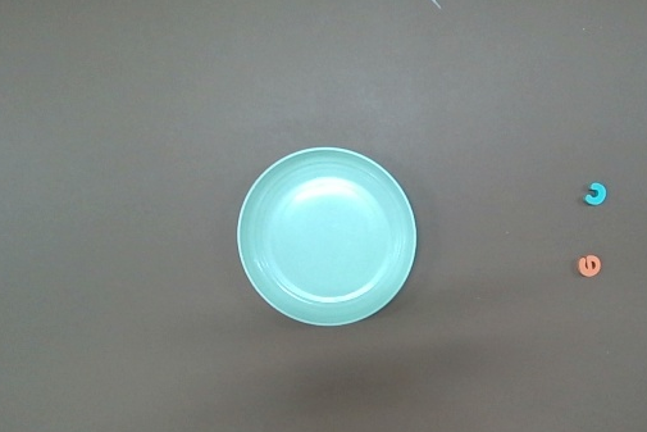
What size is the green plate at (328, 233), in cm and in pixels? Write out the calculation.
Actual size ≈ 19.6 cm
Edge pixels: (238, 236), (415, 236)
Size in pixels = 415 - 238 = 177 px
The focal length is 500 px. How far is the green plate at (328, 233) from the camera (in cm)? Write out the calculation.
Depth = focal length × actual size / size in pixels = 500 × 19.6 / 177 = 55.4 cm
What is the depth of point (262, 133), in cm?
55.2
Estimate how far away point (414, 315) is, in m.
0.594
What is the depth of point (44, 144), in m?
0.547
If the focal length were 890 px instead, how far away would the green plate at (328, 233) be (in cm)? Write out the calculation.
Depth = focal length × actual size / size in pixels = 890 × 19.6 / 177 = 98.6 cm
